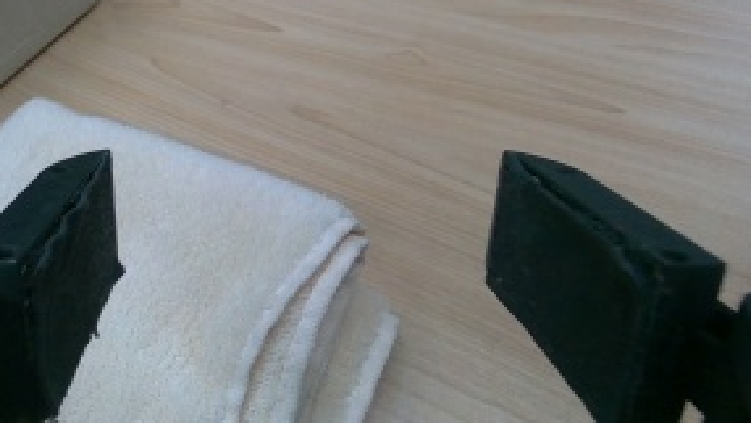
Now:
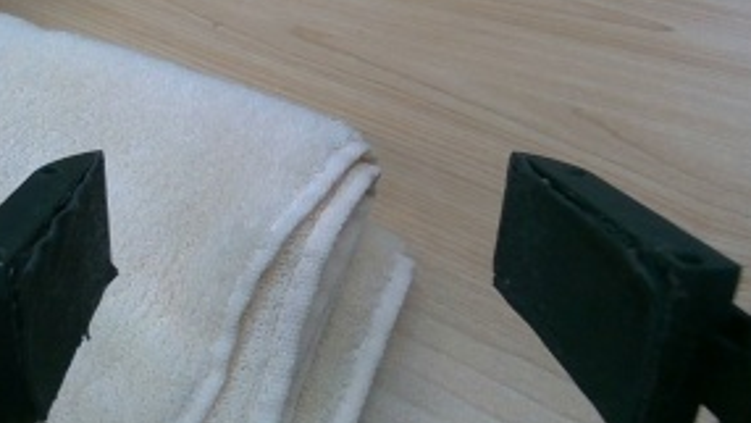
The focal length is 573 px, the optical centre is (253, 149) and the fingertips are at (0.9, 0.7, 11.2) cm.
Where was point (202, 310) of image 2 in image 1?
[218, 362]
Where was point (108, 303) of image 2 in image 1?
[138, 354]
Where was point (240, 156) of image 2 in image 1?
[249, 229]
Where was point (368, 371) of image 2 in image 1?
[359, 415]
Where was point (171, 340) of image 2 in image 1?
[193, 388]
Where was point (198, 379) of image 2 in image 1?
[216, 421]
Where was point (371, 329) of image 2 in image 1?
[361, 379]
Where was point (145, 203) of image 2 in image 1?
[169, 269]
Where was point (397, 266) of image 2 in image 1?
[384, 323]
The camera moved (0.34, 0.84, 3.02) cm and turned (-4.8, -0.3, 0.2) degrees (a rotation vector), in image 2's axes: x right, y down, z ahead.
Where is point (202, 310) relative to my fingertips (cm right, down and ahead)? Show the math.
In image 1: (218, 362)
Lens distortion: small
Without the rotation = (218, 362) rotated by (4.8, 0.3, -0.2) degrees = (223, 309)
Shift in x = 223 - 202 = 21 px
Pixels from centre = 223 - 253 = -30 px
Depth = (focal length * move right - pixels from centre * move ahead) / shift = (573 * 0.34 - (-30) * 3.02) / 21 = (194.82 - (-90.6)) / 21 = 285.42 / 21 = 13.6 cm
Right of the camera = (x - centre x) * depth / focal length = (202 - 253) * 13.6 / 573 = -1.2 cm
Down from the camera = (y - centre y) * depth / focal length = (310 - 149) * 13.6 / 573 = 3.8 cm
Offset = (right, down, depth) - fingertips = (-1.2, 3.8, 13.6) - (0.9, 0.7, 11.2) = (-2.1, 3.1, 2.4) cm
Between the fingers? no
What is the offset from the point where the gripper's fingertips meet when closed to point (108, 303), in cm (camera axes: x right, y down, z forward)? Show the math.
In image 1: (138, 354)
Lens distortion: small
Without the rotation = (138, 354) rotated by (4.8, 0.3, -0.2) degrees = (145, 302)
Shift in x = 145 - 108 = 37 px
Pixels from centre = 145 - 253 = -108 px
Depth = (focal length * move right - pixels from centre * move ahead) / shift = (573 * 0.34 - (-108) * 3.02) / 37 = (194.82 - (-326.16)) / 37 = 520.98 / 37 = 14.1 cm
Right of the camera = (x - centre x) * depth / focal length = (108 - 253) * 14.1 / 573 = -3.6 cm
Down from the camera = (y - centre y) * depth / focal length = (303 - 149) * 14.1 / 573 = 3.8 cm
Offset = (right, down, depth) - fingertips = (-3.6, 3.8, 14.1) - (0.9, 0.7, 11.2) = (-4.5, 3.1, 2.9) cm
Between the fingers? no
